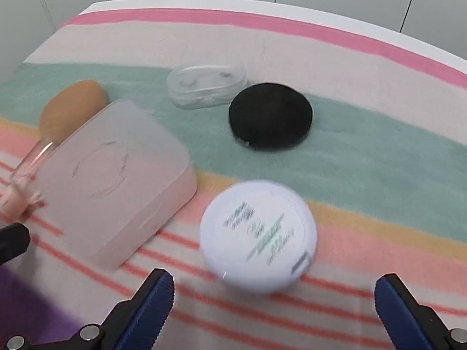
Tapping the black round puff on its left side as the camera sees it: will that move the black round puff away from the pink bottle near 24,178?
a: yes
b: no
-> a
Sharing only one half of the picture, left or right, which half would mostly leave out the tan round sponge?
a: left
b: right
-> b
Pulling a blind down over this picture from the top, which disappears first: the pink bottle near 24,178 or the tan round sponge?
a: the tan round sponge
b: the pink bottle
-> a
From the camera's view, to catch the black round puff before it topples sideways into the pink bottle near 24,178, put the support on its left or right side?
a: right
b: left
-> b
